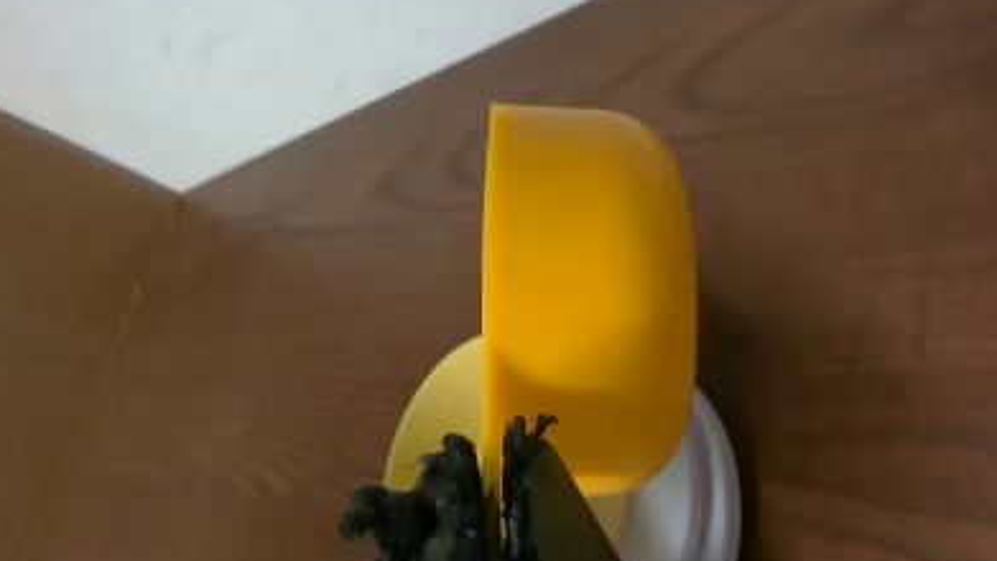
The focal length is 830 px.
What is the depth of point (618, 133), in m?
0.124
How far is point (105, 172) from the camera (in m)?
1.042
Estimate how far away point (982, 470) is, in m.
0.279
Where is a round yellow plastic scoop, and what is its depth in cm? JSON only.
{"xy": [587, 220], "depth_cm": 11.3}
